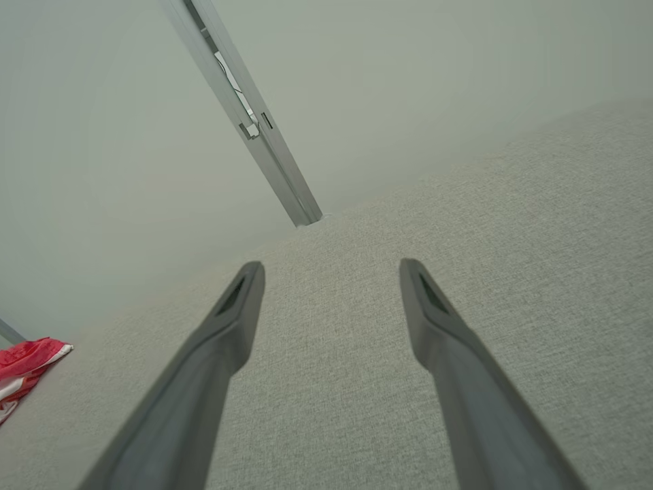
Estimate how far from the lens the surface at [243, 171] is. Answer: Approximately 74.6 cm.
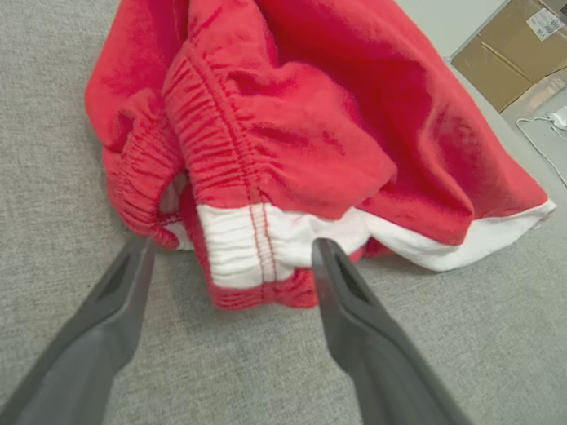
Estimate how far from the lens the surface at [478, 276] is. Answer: Approximately 26.5 cm.
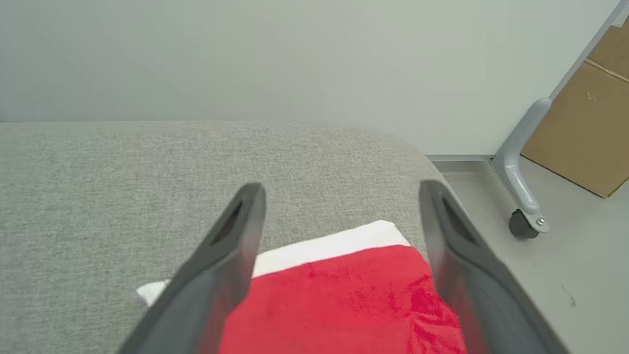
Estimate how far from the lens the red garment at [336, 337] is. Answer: Approximately 18.4 cm.
